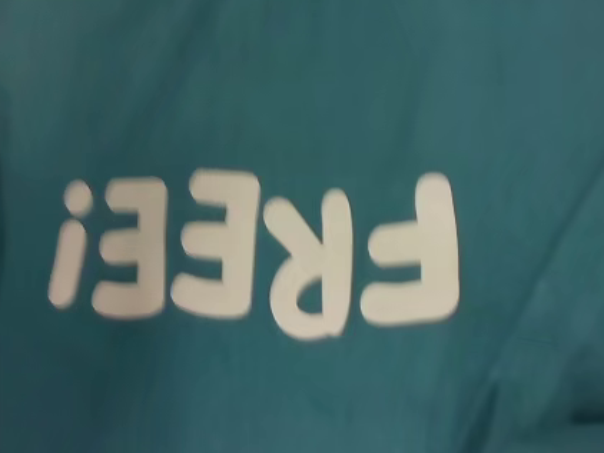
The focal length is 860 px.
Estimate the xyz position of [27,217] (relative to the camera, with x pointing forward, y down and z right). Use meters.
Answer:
(0.379, -0.004, -0.119)

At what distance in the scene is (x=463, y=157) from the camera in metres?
0.285

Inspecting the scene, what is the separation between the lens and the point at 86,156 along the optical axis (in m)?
0.367

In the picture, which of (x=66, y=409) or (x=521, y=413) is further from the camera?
(x=66, y=409)

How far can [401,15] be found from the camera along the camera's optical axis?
303mm

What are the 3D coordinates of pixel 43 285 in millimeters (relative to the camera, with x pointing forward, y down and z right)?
(369, 25, -110)

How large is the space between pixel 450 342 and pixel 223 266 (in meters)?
0.093

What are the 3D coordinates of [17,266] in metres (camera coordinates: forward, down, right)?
(0.377, 0.017, -0.123)

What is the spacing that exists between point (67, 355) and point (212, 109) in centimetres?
11.7

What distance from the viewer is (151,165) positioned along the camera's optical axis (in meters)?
0.350

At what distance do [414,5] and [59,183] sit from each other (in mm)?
170

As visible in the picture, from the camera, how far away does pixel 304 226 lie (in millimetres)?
311

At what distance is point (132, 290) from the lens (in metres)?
0.345

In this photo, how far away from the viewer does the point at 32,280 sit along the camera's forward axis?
0.372 meters

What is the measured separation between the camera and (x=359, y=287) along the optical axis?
11.67 inches

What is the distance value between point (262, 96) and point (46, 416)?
0.521 ft

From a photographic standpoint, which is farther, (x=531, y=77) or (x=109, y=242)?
(x=109, y=242)

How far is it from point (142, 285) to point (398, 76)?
130mm

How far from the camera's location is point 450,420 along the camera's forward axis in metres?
0.274

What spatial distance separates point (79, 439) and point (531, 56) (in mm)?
225

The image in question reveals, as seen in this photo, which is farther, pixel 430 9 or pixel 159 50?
pixel 159 50
